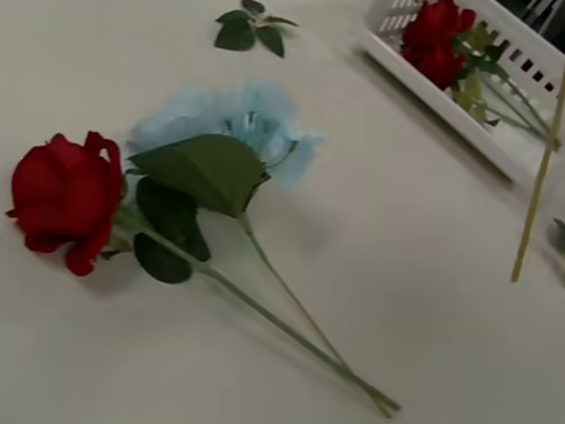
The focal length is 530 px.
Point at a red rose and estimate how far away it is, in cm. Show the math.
Position in the image: (57, 193)
Endpoints: (36, 252), (98, 134)
Size in the image = √((98 − 36)² + (252 − 134)²) = 133 px
True size ≈ 8.9 cm
Distance from the camera = focal length × true size / size in the image = 530 × 8.9 / 133 = 35.5 cm
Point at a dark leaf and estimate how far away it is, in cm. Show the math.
Position in the image: (270, 37)
Endpoints: (261, 27), (284, 50)
Size in the image = √((284 − 261)² + (50 − 27)²) = 33 px
True size ≈ 4.4 cm
Distance from the camera = focal length × true size / size in the image = 530 × 4.4 / 33 = 70.7 cm
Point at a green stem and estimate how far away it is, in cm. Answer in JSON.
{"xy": [324, 336], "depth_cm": 41.5}
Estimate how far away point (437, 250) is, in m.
0.555
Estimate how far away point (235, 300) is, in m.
0.403
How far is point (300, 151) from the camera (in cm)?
38.4
